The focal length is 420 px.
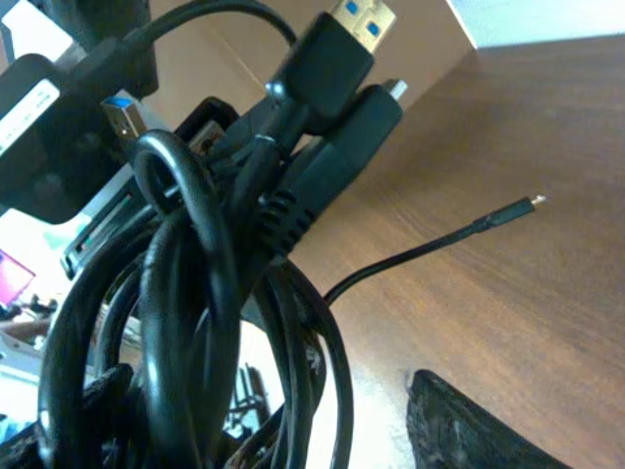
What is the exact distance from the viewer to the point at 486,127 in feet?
2.338

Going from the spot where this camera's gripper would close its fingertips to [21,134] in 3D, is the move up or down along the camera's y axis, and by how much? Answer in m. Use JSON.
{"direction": "up", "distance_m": 0.064}

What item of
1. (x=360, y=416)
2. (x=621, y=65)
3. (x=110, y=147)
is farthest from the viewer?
(x=621, y=65)

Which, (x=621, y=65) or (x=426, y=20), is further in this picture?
(x=426, y=20)

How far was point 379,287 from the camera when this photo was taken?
60.7 centimetres

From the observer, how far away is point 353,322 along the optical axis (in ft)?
1.933

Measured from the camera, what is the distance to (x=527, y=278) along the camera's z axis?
0.463m

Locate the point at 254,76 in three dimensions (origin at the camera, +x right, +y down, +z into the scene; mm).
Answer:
(-117, -317, 840)

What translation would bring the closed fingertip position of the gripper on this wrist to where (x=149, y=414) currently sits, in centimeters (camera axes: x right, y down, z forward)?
(-2.0, -0.4, -2.5)

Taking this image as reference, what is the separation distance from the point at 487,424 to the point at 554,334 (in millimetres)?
390

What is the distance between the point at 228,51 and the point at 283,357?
79.9 cm

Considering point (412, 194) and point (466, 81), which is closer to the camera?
point (412, 194)

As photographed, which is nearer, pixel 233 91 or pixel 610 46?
pixel 610 46

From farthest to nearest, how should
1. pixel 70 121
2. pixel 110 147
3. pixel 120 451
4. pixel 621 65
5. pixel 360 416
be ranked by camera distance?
pixel 621 65 → pixel 360 416 → pixel 110 147 → pixel 70 121 → pixel 120 451

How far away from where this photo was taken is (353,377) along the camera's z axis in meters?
0.521

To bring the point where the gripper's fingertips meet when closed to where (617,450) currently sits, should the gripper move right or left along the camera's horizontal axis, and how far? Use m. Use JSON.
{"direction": "right", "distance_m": 0.225}

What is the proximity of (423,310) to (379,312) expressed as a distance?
66mm

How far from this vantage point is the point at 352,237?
29.21 inches

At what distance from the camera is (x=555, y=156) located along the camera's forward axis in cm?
56.3

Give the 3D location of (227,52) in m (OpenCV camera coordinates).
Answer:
(-0.167, -0.354, 0.811)

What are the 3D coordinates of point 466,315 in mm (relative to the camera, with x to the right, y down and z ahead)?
(168, 89, 479)

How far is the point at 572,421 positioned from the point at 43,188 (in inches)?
15.63

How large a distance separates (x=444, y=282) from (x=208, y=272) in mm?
489

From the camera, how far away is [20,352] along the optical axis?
37.3cm

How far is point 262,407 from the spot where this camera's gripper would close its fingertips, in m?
0.516

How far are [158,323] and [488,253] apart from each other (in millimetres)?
506

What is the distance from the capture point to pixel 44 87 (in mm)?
117
